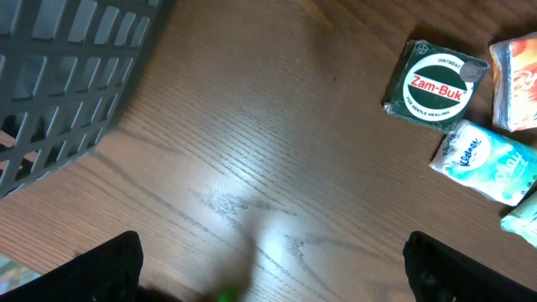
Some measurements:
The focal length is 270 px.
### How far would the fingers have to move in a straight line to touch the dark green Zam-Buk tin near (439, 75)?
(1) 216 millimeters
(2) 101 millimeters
1

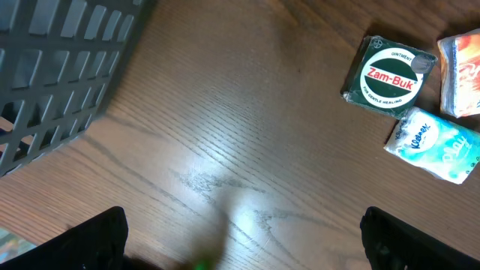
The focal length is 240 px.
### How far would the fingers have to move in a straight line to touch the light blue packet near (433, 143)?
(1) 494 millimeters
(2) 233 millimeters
2

